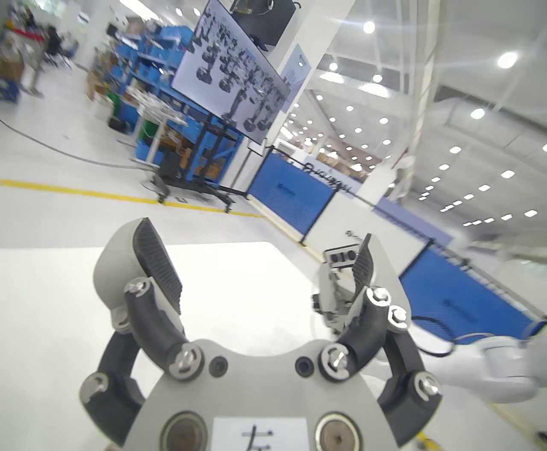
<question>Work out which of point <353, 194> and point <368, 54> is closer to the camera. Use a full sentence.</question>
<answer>Looking at point <353, 194> and point <368, 54>, the camera sits closer to point <353, 194>.</answer>
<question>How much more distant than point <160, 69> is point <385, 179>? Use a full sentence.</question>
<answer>How much farther point <385, 179> is than point <160, 69> from the camera: 5.5 feet.</answer>
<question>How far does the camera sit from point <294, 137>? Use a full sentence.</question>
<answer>The depth of point <294, 137> is 21.6 feet.</answer>
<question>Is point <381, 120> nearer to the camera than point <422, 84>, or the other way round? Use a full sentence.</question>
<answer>The nearer to the camera, of point <422, 84> and point <381, 120>, is point <422, 84>.</answer>
